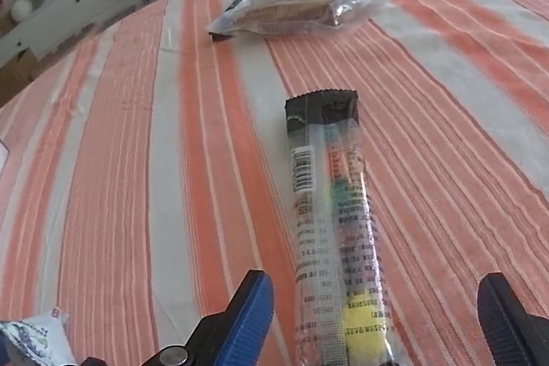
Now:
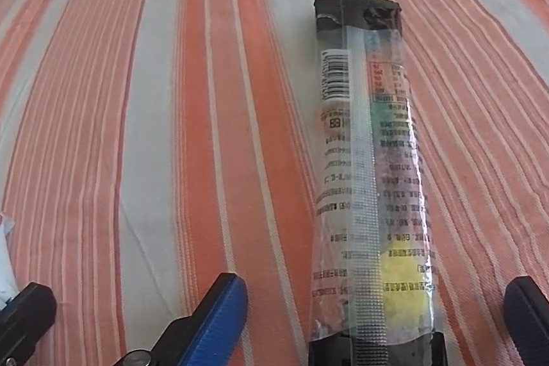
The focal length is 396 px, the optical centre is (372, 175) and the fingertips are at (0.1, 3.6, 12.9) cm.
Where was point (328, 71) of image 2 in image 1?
[297, 167]
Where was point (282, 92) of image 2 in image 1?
[267, 188]
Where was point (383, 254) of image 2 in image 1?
[344, 307]
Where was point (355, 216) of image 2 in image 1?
[321, 281]
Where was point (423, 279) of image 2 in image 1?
[377, 323]
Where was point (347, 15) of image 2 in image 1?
[310, 114]
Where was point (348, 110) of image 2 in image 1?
[312, 198]
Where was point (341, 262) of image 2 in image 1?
[313, 317]
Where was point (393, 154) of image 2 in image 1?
[349, 228]
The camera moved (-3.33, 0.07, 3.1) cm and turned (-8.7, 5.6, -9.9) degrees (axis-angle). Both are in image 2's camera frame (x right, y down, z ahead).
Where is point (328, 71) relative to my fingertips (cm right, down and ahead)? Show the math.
Match in image 1: (297, 167)
Lens distortion: small
With the camera's turn undone = (297, 167) rotated by (8.7, -5.6, 9.9) degrees = (262, 89)
Shift in x = 262 - 328 = -66 px
Pixels from centre = 262 - 372 = -110 px
Depth = (focal length · move right - pixels from centre · move ahead) / shift = (396 · (-3.33) - (-110) · 3.1) / (-66) = (-1318.68 - (-341)) / (-66) = -977.68 / (-66) = 14.8 cm
Right of the camera = (x - centre x) · depth / focal length = (328 - 372) · 14.8 / 396 = -1.6 cm
Down from the camera = (y - centre y) · depth / focal length = (71 - 175) · 14.8 / 396 = -3.9 cm
From the fingertips = (right, down, depth) - fingertips = (-1.6, -3.9, 14.8) - (0.1, 3.6, 12.9) = (-1.7, -7.5, 1.9) cm
Between the fingers? no
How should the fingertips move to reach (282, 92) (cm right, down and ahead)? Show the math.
Match in image 1: (267, 188)
Lens distortion: small
With the camera's turn undone = (267, 188) rotated by (8.7, -5.6, 9.9) degrees = (228, 105)
Shift in x = 228 - 282 = -54 px
Pixels from centre = 228 - 372 = -144 px
Depth = (focal length · move right - pixels from centre · move ahead) / shift = (396 · (-3.33) - (-144) · 3.1) / (-54) = (-1318.68 - (-446.4)) / (-54) = -872.28 / (-54) = 16.2 cm
Right of the camera ≈ -3.8 cm
Down from the camera ≈ -3.5 cm
From the fingertips = (right, down, depth) - fingertips = (-3.8, -3.5, 16.2) - (0.1, 3.6, 12.9) = (-3.9, -7.1, 3.3) cm
Between the fingers? no
